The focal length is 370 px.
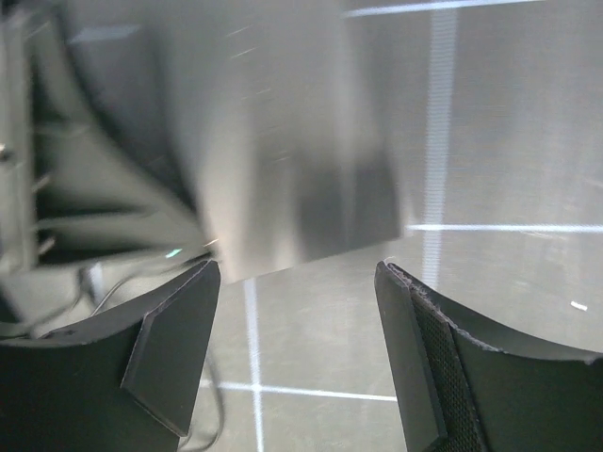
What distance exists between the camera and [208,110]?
202 mm

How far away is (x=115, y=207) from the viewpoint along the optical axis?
0.532 feet

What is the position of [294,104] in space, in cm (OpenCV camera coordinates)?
(-0.4, -6.3, 19.4)

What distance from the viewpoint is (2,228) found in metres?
0.135

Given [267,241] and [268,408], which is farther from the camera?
[268,408]

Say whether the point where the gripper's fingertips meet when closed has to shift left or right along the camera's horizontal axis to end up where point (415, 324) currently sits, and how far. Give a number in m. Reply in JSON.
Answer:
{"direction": "right", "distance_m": 0.034}

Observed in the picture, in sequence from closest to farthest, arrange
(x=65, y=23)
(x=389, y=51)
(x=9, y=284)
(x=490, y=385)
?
(x=490, y=385) → (x=389, y=51) → (x=65, y=23) → (x=9, y=284)

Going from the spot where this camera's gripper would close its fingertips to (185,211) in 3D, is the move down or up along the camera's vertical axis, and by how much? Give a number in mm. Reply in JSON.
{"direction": "up", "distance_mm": 25}

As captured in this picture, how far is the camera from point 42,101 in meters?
0.125

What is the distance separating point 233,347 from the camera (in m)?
0.235

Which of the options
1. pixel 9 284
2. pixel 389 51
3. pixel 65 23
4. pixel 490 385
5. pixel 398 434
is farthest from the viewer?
pixel 9 284

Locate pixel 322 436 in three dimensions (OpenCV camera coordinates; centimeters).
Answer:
(1.3, 13.8, 24.0)

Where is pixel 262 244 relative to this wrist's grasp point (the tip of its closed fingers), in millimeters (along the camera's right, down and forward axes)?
(-21, -7, 66)

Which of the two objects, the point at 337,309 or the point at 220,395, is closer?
the point at 337,309

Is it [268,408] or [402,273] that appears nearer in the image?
[402,273]

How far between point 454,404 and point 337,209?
136mm

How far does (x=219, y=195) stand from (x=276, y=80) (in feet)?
0.231

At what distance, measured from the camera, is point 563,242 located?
188mm

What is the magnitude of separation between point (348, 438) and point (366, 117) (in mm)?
200

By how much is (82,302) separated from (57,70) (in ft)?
0.578

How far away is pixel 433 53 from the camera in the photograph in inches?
6.99

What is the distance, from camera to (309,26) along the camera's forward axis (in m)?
0.183

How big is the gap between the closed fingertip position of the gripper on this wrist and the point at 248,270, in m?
0.078

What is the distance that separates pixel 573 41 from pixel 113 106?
23.7 centimetres

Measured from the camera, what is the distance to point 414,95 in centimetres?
18.3

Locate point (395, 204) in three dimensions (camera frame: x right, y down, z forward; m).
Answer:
(0.049, -0.011, 0.198)

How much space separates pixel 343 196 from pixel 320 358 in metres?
0.102
